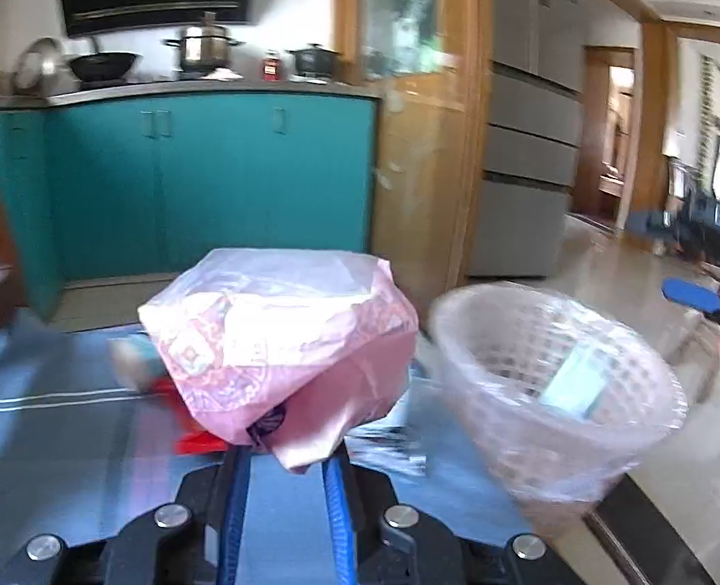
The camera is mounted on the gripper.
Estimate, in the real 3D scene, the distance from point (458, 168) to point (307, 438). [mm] The segment joining point (458, 168) and point (307, 438) has a length of 1203 mm.
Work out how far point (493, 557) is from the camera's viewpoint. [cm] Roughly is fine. Point (493, 557) has a depth from the camera of 7 cm.
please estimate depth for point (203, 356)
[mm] Along the camera's viewing axis, point (203, 356) is 79 mm out.
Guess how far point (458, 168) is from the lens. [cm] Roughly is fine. Point (458, 168) lies at roughly 118 cm from the camera.
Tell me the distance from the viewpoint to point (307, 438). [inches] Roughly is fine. The z-distance from the camera to point (307, 438) is 4 in.
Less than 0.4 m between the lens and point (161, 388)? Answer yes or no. Yes.
